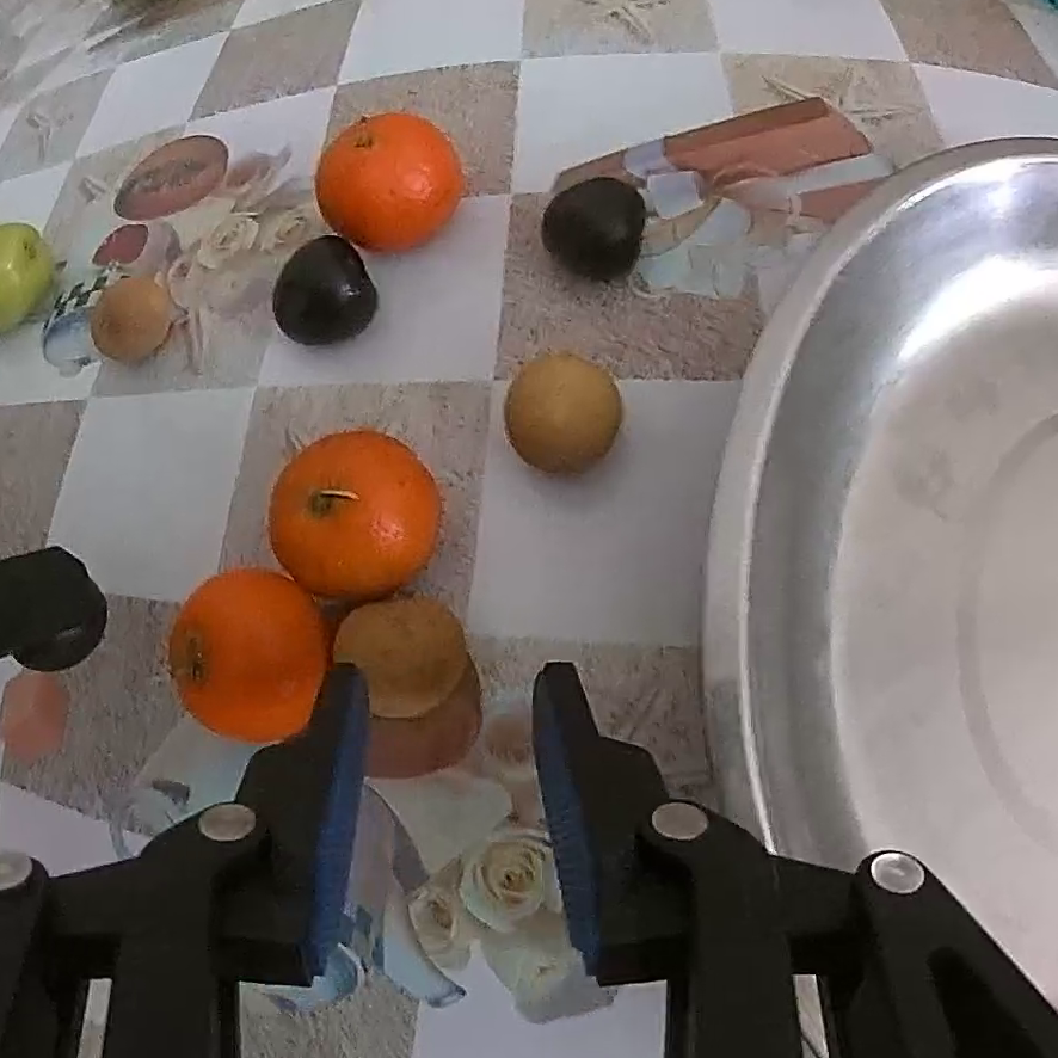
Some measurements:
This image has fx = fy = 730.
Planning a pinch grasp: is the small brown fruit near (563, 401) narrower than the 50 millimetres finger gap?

Yes.

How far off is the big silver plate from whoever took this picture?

123 millimetres.

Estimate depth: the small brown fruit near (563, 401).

148 millimetres.

